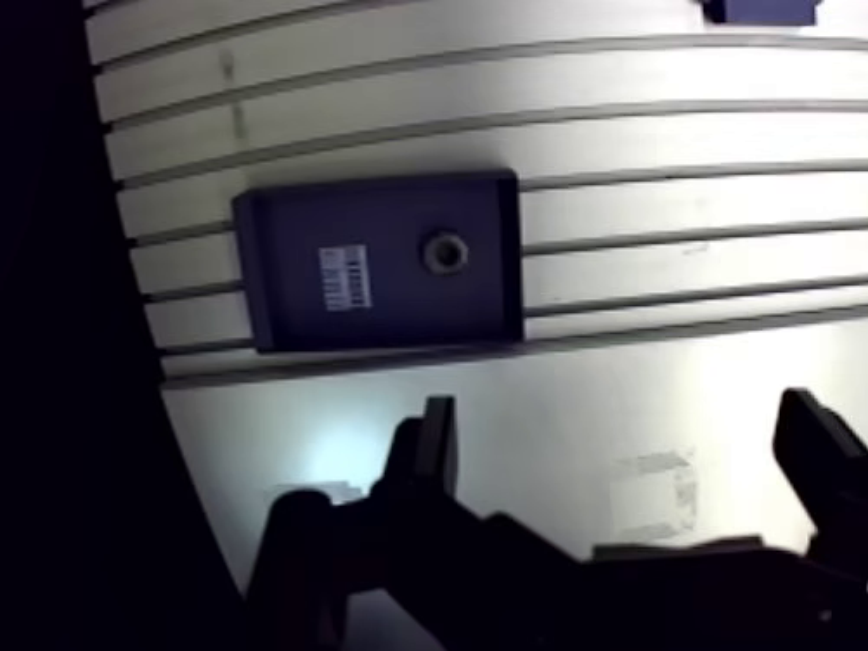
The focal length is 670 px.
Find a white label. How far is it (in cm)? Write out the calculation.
Pixel: (342, 258)
Opposite edges: (342, 246), (348, 308)
Size in pixels = sqrt((348 - 342)^2 + (308 - 246)^2) = 62 px
Physical size ≈ 4.9 cm
Distance from the camera = focal length * physical size / size in pixels = 670 * 4.9 / 62 = 53.0 cm
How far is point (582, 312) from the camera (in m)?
0.52
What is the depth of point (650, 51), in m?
0.45
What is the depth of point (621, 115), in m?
0.47
